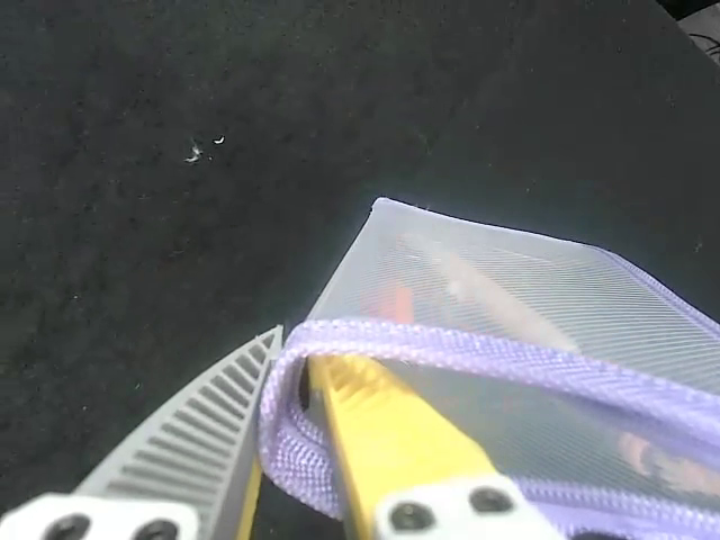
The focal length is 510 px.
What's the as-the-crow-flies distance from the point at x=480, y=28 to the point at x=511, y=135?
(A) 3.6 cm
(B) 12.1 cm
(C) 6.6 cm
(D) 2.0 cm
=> (C)
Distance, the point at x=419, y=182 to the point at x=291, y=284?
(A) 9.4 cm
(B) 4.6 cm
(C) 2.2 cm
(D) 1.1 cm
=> (A)
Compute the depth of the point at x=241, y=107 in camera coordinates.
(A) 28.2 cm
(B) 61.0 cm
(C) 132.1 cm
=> (A)
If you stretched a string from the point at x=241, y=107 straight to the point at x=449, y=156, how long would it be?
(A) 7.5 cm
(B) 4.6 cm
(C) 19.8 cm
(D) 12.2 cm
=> (D)
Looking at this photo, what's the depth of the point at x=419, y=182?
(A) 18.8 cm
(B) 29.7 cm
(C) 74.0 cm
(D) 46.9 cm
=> (B)
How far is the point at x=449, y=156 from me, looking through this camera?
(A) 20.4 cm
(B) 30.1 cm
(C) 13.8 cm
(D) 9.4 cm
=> (B)
